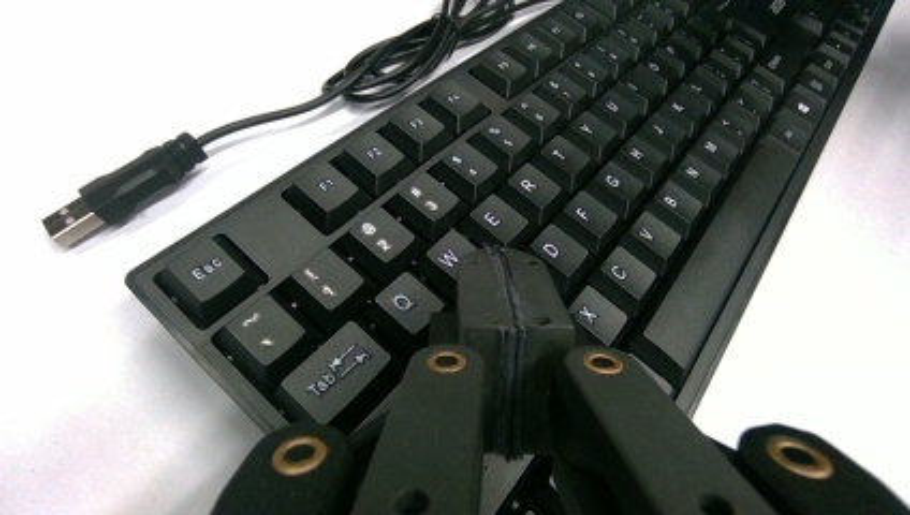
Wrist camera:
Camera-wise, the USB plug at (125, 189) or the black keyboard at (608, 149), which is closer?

The USB plug.

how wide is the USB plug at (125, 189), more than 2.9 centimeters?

No.

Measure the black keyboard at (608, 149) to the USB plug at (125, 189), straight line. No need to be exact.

Roughly 15 centimeters.

